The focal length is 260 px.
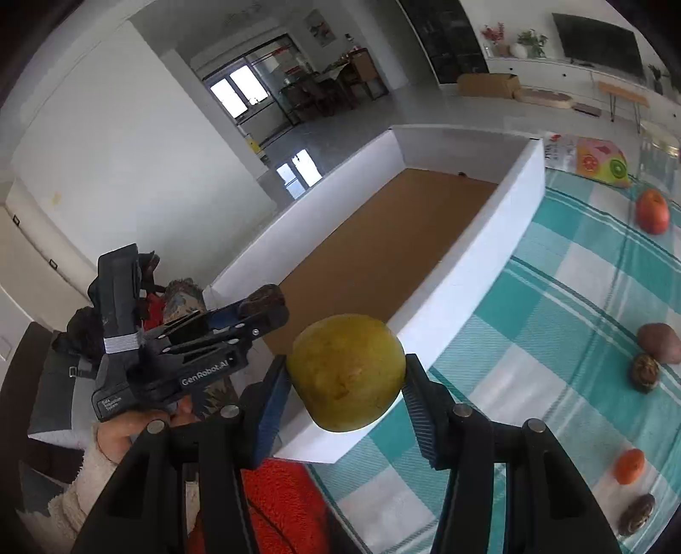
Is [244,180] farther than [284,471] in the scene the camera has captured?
Yes

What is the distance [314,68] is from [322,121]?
167.7cm

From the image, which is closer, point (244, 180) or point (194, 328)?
point (194, 328)

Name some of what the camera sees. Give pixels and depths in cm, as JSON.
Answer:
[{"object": "yellow-green fruit", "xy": [347, 371], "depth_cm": 9.3}, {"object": "checked desk", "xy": [553, 341], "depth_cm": 20.2}]

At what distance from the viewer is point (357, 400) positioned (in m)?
0.091

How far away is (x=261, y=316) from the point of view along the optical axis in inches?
7.93

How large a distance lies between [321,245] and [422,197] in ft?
0.651

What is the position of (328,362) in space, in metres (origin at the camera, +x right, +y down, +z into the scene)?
(-0.006, 0.026, 0.095)

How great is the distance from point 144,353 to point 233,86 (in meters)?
5.711

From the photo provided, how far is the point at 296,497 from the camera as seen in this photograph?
0.220m

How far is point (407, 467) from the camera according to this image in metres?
0.206

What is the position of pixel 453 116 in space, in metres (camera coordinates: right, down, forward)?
(0.963, -1.558, 1.788)

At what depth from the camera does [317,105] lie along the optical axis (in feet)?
12.060

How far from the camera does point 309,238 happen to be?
0.448 meters

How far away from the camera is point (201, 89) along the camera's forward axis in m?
2.006

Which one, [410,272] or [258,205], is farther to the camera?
[258,205]

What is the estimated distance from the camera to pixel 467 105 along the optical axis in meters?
1.833

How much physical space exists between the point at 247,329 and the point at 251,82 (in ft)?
18.852
